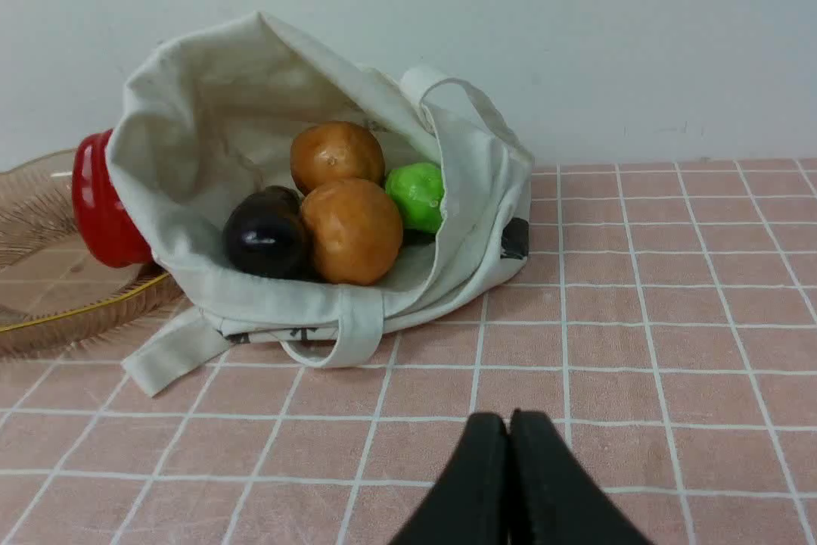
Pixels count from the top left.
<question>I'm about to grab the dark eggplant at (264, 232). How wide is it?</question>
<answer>4.2 cm</answer>
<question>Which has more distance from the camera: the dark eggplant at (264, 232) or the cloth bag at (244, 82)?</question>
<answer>the cloth bag</answer>
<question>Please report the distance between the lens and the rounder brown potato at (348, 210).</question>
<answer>37.5 cm</answer>
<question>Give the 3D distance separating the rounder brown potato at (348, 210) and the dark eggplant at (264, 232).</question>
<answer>4.7 cm</answer>
